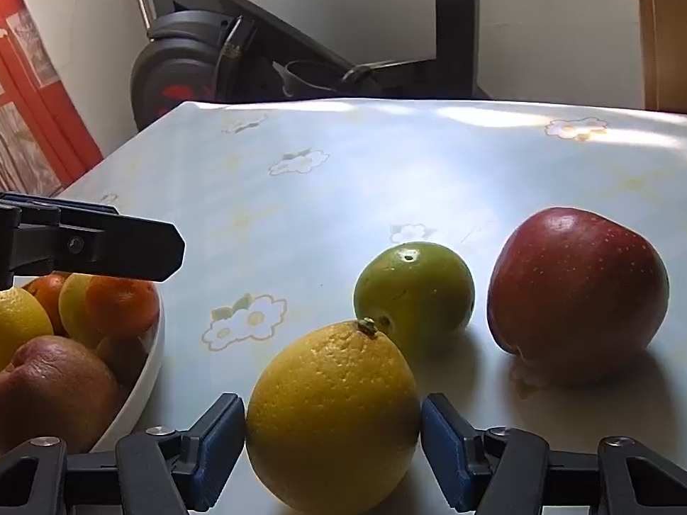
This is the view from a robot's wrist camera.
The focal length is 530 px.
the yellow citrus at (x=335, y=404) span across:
0.047 m
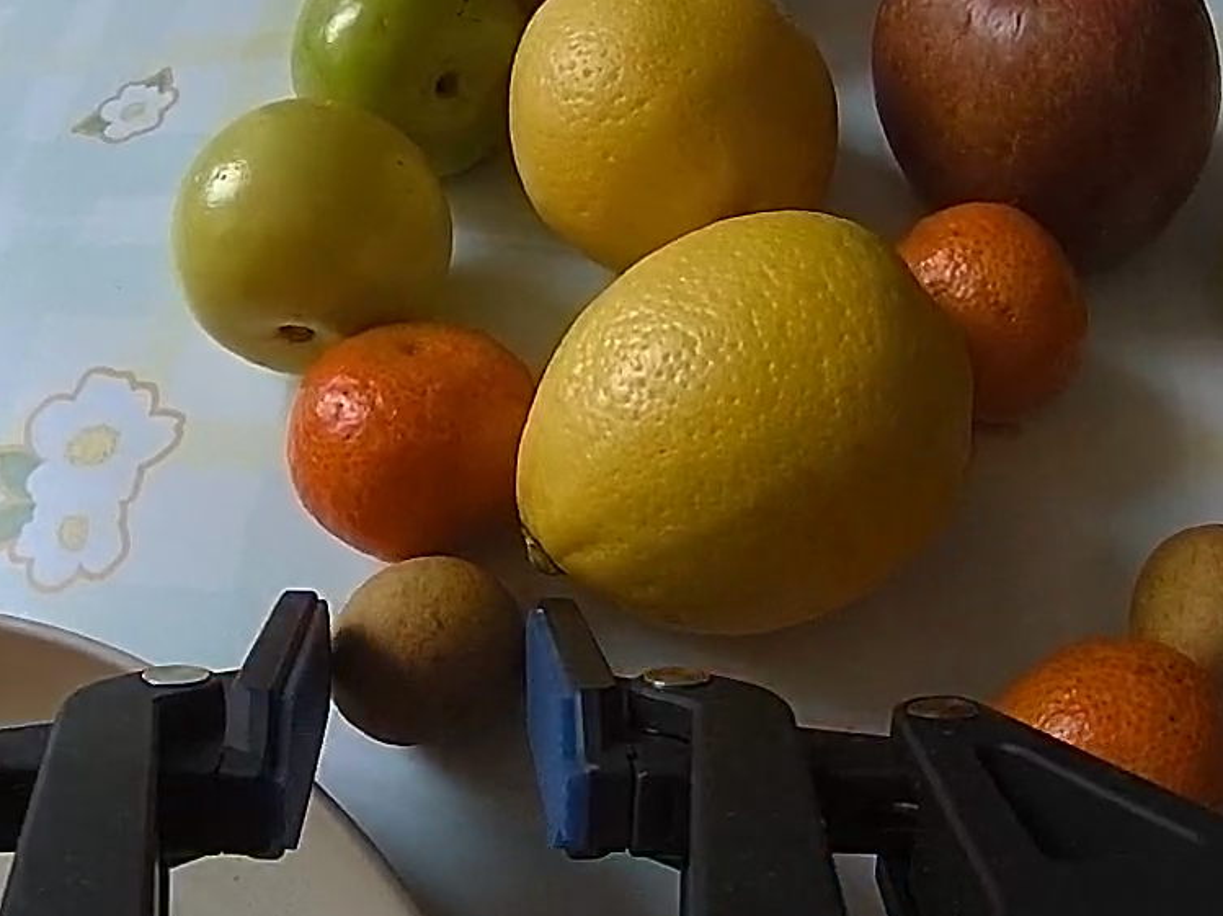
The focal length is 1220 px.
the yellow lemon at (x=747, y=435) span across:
0.060 m
